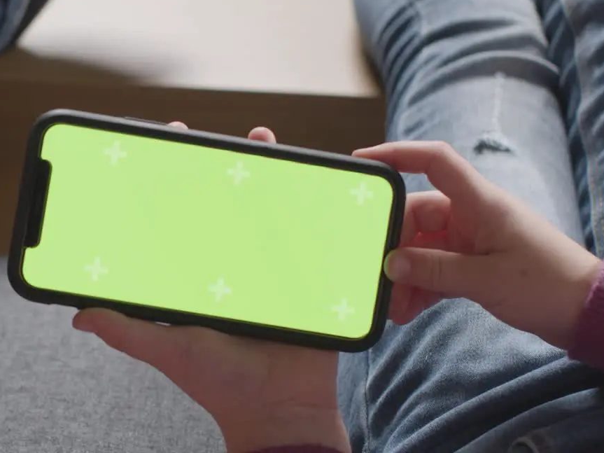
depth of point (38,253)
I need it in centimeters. Around 53.2 centimeters.
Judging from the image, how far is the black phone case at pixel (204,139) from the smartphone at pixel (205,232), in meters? 0.040 meters or so.
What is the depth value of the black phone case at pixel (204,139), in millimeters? Approximately 517 millimeters.
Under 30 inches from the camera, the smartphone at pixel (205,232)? yes
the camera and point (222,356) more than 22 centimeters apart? yes
